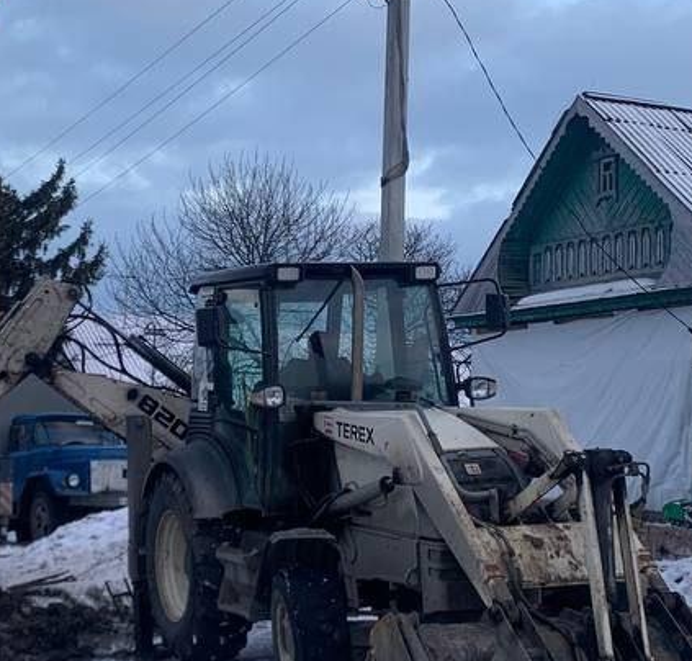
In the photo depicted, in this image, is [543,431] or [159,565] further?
[159,565]

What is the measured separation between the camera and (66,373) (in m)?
13.9

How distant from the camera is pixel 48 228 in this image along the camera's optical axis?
35761mm

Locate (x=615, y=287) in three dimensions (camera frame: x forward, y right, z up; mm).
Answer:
(19823, 3215, 513)

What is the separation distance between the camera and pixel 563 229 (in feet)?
71.0

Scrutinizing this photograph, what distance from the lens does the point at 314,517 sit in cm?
984

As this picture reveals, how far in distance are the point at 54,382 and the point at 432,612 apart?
6.22m

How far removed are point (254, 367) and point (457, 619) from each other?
2404mm

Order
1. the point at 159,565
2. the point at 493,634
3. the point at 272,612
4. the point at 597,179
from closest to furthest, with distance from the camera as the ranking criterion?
1. the point at 493,634
2. the point at 272,612
3. the point at 159,565
4. the point at 597,179

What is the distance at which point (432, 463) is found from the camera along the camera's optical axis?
8.64 m

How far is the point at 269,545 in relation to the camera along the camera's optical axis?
30.5 feet

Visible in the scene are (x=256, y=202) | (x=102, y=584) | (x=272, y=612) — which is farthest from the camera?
(x=256, y=202)

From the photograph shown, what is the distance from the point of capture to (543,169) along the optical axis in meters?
21.4

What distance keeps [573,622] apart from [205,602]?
11.6 ft

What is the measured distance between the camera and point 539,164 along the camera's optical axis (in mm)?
21408

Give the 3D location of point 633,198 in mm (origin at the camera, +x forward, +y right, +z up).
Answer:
(20066, 3461, 1588)

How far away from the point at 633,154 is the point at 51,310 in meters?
8.47

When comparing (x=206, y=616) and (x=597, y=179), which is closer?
(x=206, y=616)

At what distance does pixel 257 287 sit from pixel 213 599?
90.2 inches

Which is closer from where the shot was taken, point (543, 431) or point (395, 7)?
point (543, 431)

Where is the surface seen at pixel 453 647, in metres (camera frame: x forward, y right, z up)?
(7.86, 0.52, -1.53)

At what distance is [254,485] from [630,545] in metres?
2.70

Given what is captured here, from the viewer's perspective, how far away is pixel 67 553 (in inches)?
702
